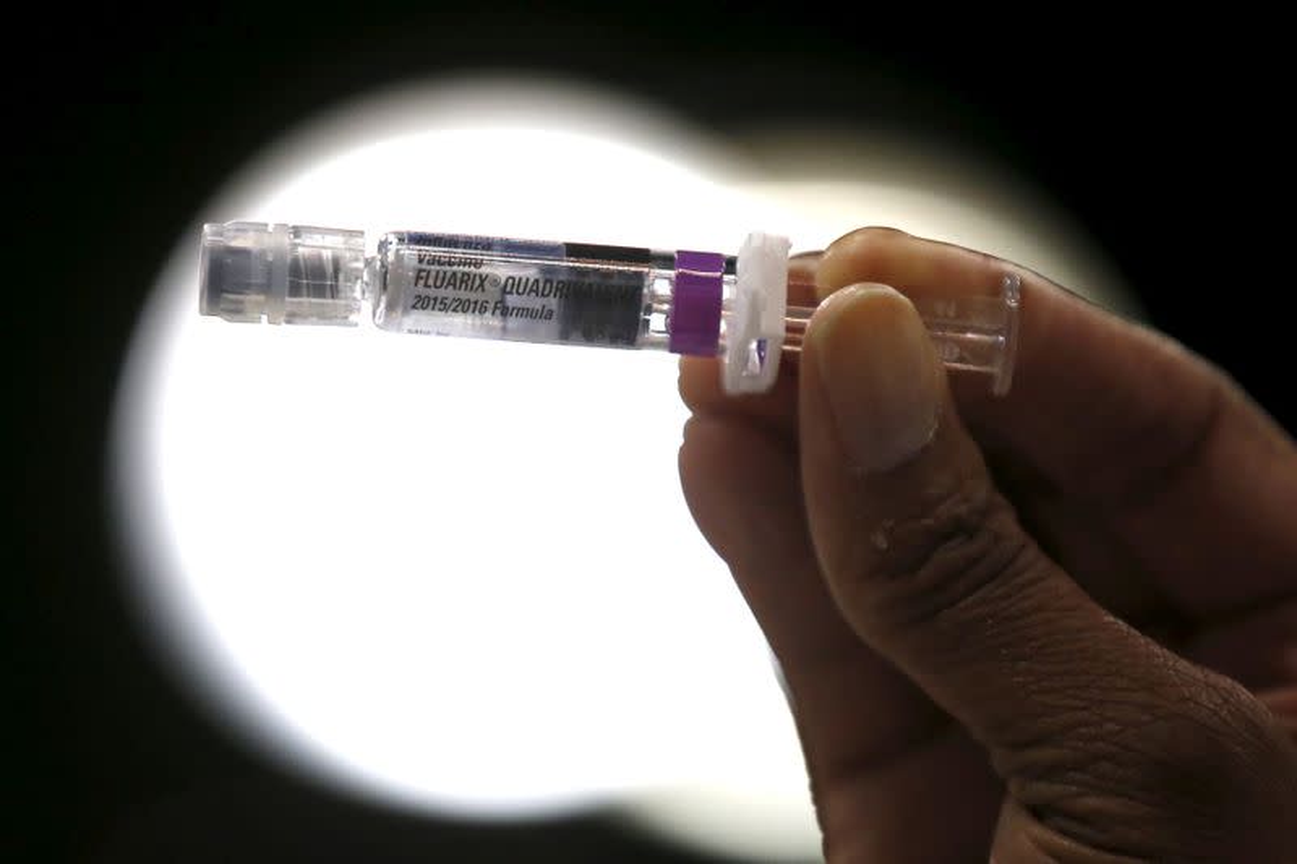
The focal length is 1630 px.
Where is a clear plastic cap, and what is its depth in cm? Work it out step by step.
Pixel: (281, 273)
Edges: (198, 269), (362, 278)
Apparent size = √((362 - 198)² + (278 - 269)²) = 164 px
Real size ≈ 1.7 cm
Distance from the camera = focal length · real size / apparent size = 1630 · 1.7 / 164 = 16.9 cm
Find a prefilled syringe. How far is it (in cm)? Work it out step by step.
Pixel: (563, 294)
Edges: (200, 268), (1010, 333)
Apparent size = √((1010 - 200)² + (333 - 268)²) = 813 px
Real size ≈ 8.5 cm
Distance from the camera = focal length · real size / apparent size = 1630 · 8.5 / 813 = 17.0 cm
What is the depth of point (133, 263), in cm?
24.3
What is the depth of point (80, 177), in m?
0.24
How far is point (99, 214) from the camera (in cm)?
24.4
